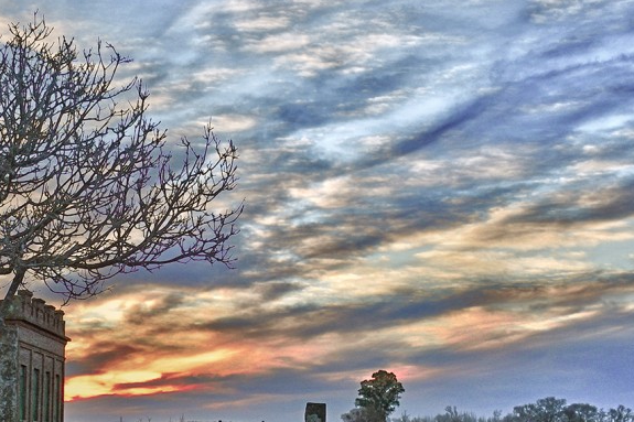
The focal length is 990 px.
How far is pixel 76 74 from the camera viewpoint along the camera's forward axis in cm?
906

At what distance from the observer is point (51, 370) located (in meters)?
45.1

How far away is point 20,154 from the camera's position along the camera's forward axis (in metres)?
8.50

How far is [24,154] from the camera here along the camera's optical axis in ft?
28.0

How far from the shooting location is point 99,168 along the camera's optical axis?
8796 millimetres

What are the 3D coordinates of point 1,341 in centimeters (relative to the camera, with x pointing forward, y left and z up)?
(3721, 1210, -498)

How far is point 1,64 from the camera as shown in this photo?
8.80 m

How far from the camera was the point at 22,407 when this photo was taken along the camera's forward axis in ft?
127

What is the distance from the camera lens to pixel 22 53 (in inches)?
353

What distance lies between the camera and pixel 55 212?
8.65m
